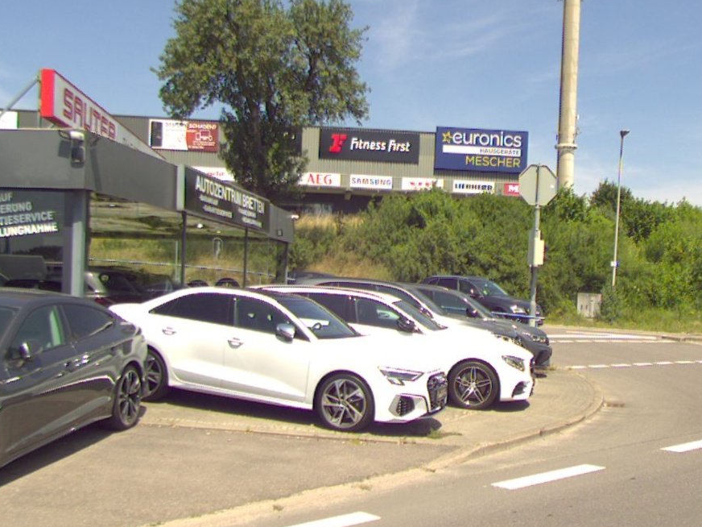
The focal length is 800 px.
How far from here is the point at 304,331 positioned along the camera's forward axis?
9074mm

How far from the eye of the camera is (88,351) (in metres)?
7.39

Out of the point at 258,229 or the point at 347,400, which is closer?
the point at 347,400

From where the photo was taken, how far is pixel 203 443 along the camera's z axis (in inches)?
310

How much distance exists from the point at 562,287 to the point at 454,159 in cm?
2392

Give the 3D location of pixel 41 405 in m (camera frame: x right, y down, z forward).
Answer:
(-2.47, 1.10, 6.41)

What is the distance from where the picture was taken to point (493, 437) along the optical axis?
29.4 feet

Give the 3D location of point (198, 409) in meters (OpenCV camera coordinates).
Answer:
(-1.79, 1.67, 9.41)

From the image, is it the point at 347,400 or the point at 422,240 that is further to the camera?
the point at 422,240

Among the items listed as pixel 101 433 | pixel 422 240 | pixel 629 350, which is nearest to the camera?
pixel 101 433

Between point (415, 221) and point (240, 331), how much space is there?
33.0m

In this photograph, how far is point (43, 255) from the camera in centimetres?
2218

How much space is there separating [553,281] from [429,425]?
2829cm

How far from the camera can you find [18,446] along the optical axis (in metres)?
6.11

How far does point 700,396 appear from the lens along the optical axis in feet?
47.0

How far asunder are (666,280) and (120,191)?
33529mm

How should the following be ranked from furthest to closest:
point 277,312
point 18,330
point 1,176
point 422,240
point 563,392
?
point 422,240
point 563,392
point 1,176
point 277,312
point 18,330

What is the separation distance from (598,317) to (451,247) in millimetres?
7745

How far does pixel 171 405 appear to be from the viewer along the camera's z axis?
951 centimetres

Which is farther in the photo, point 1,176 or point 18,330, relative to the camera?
point 1,176

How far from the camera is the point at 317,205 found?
59.8 metres

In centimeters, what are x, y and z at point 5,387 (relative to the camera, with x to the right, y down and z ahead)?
(-260, 90, 604)

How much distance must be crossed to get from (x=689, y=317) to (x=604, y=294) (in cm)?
448
